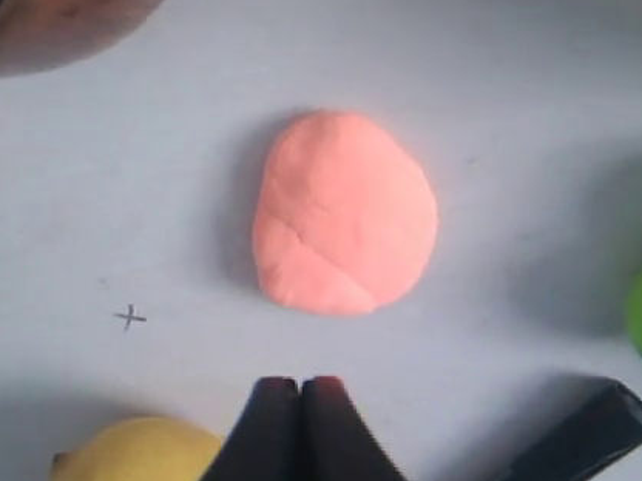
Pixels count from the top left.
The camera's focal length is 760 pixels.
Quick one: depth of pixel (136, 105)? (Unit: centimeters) 21 centimetres
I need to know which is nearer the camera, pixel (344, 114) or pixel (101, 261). pixel (344, 114)
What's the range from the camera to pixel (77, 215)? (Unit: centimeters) 22 centimetres
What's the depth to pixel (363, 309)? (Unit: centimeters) 20 centimetres
